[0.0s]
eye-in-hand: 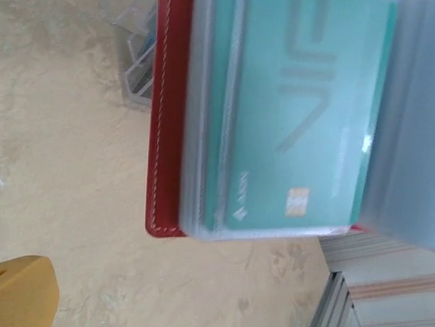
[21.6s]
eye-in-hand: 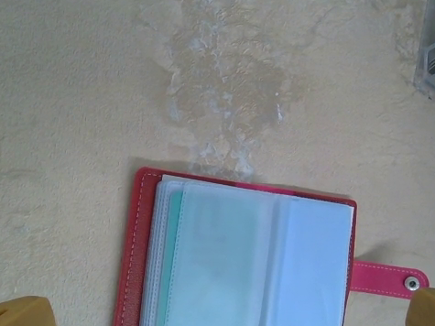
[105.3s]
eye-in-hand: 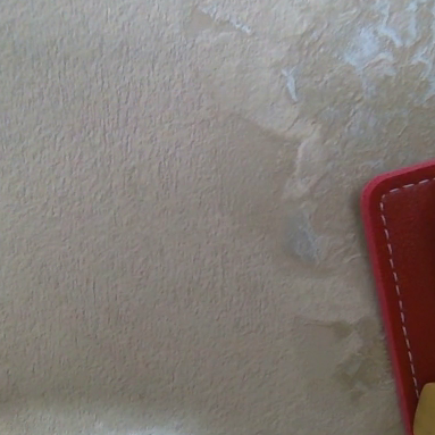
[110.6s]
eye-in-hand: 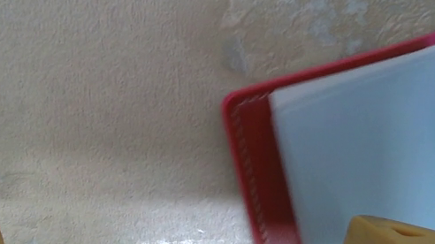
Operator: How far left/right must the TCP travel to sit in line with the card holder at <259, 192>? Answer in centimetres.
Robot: 2.7 cm to the right
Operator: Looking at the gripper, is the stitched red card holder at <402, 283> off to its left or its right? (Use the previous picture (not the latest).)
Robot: right
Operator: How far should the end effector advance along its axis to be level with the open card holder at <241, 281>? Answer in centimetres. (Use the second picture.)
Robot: around 8.0 cm
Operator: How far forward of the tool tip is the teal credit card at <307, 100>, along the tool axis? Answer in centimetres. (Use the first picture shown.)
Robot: around 5.5 cm
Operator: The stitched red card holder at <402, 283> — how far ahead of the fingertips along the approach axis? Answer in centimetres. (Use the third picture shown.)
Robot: around 0.9 cm
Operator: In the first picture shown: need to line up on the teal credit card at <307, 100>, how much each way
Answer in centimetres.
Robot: 2.2 cm to the right, 2.2 cm up
